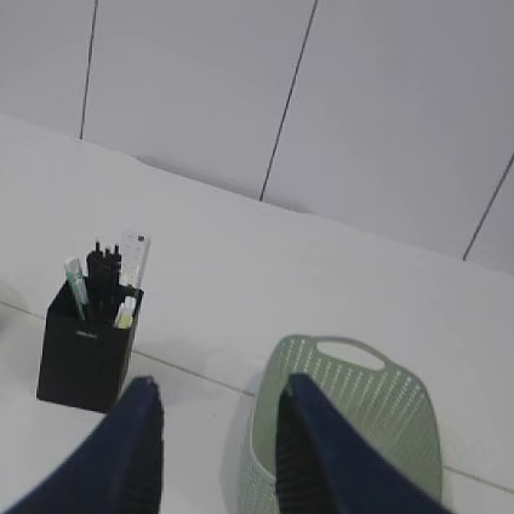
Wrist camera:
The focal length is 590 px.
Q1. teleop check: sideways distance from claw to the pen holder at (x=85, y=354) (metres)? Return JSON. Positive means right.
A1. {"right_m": -0.113}

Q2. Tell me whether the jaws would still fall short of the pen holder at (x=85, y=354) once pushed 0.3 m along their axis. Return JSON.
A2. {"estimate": true}

